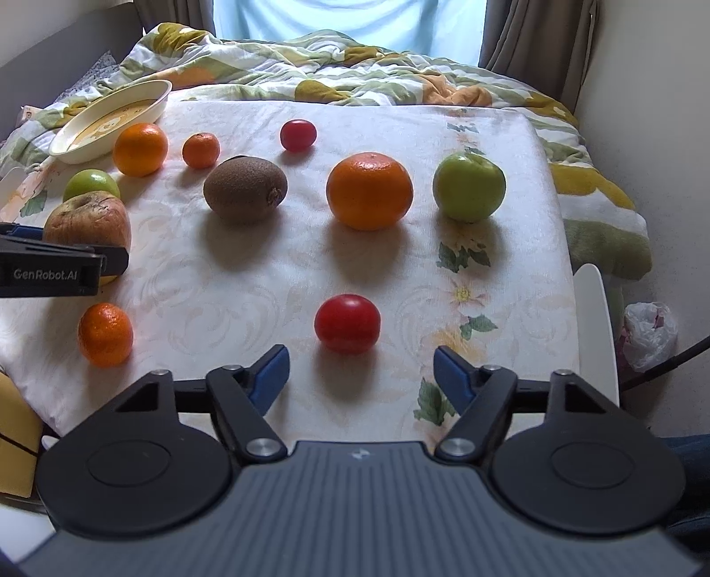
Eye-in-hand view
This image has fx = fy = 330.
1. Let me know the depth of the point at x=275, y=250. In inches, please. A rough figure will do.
Roughly 8 in from the viewpoint.
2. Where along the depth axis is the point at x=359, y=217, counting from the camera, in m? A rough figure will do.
It's roughly 0.20 m from the lens.
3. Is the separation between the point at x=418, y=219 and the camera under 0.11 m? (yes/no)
no
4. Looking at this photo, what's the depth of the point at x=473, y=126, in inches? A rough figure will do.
Looks like 13 in.
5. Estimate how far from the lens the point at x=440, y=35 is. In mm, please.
Looks like 1157 mm.
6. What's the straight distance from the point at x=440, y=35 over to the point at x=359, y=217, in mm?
My estimate is 1439 mm.
